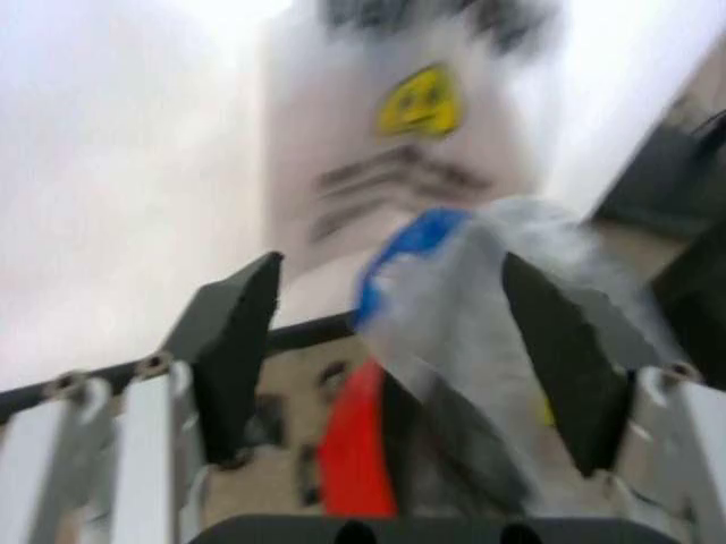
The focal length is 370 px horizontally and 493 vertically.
1. Check whether the distance from the camera to point (124, 172) is below 0.2 m.
no
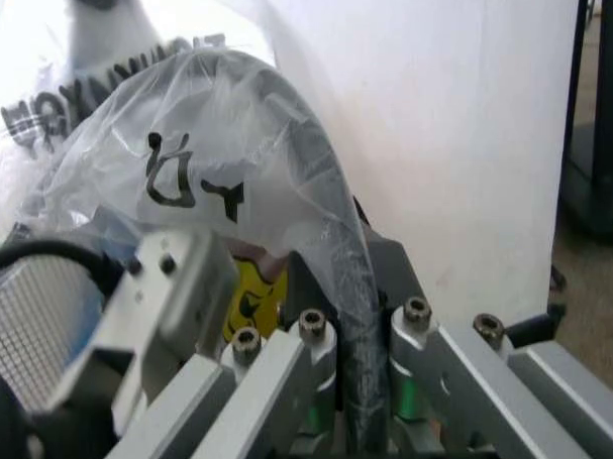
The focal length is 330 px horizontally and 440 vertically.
2. Check whether the distance from the camera to the bag at (225, 120) is below 0.3 m.
yes
